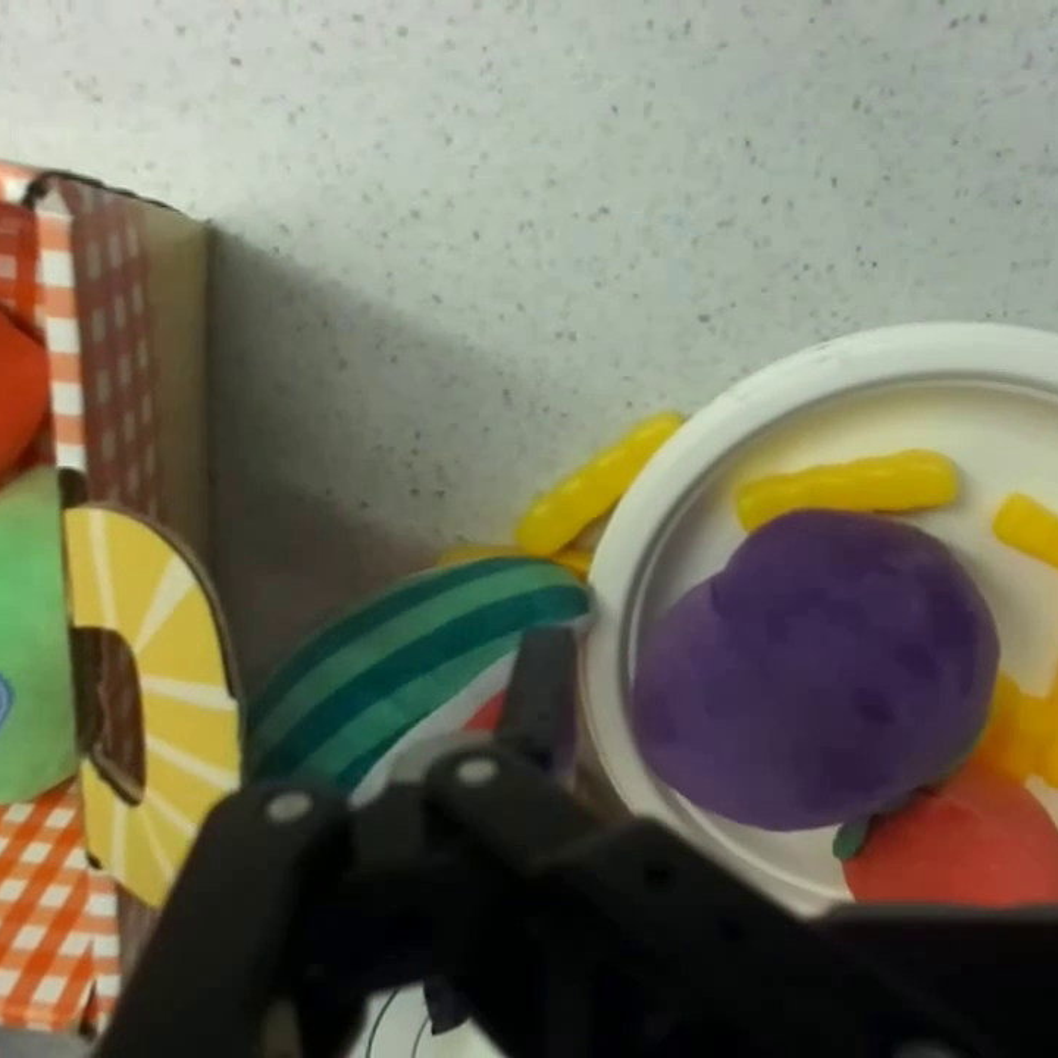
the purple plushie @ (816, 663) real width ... 8.3 cm
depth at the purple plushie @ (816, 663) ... 23.0 cm
